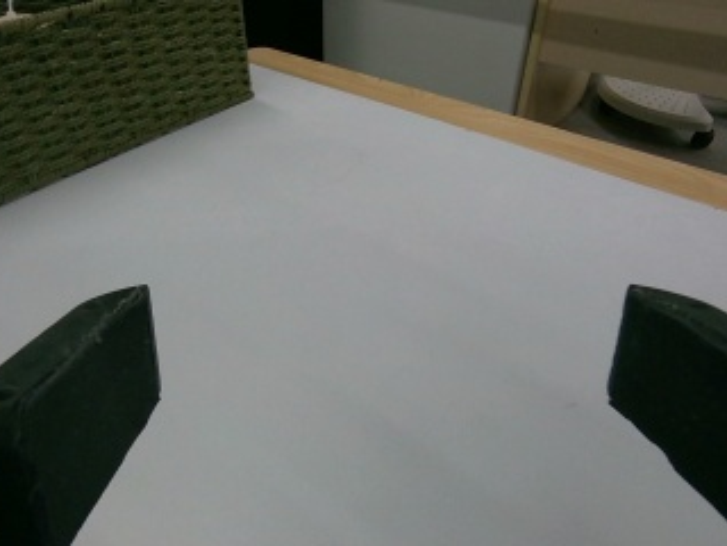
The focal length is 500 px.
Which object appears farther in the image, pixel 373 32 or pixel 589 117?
pixel 589 117

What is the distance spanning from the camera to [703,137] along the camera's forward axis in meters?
1.650

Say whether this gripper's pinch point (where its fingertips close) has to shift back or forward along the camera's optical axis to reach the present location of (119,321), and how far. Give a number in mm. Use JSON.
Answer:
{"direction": "back", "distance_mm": 35}

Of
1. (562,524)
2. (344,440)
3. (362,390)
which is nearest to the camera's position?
(562,524)

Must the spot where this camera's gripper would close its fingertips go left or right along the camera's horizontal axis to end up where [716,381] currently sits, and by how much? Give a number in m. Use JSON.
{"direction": "right", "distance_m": 0.045}

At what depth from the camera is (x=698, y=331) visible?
7.3cm

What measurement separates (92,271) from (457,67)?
4.763 ft

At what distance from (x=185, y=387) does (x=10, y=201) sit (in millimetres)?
256

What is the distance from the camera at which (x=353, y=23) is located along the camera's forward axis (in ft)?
5.433

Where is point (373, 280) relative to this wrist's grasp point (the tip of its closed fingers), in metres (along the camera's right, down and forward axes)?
(0.003, -0.002, 0.194)

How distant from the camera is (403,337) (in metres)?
0.272

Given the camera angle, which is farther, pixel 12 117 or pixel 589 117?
pixel 589 117

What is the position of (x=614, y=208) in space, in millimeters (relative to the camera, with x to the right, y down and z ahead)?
(179, -46, 362)

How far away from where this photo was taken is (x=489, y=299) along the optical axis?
0.966 ft

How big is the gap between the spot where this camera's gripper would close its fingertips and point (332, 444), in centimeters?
13.4

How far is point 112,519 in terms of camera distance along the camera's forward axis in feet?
0.650

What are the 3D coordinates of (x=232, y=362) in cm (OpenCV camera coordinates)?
(-6.9, 4.8, 25.9)

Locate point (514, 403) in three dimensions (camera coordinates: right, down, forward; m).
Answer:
(0.072, 0.063, 0.242)

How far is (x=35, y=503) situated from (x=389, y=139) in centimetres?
41.6

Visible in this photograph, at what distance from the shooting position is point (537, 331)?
276mm

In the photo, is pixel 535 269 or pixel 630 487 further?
pixel 535 269

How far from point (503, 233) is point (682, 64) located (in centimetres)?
119.2

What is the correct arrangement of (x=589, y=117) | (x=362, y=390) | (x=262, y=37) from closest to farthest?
(x=362, y=390) < (x=262, y=37) < (x=589, y=117)

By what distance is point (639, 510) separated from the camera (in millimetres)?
204

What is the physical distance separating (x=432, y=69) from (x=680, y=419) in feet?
5.456

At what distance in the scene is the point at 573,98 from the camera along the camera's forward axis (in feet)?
5.984

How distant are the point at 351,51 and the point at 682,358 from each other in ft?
6.006
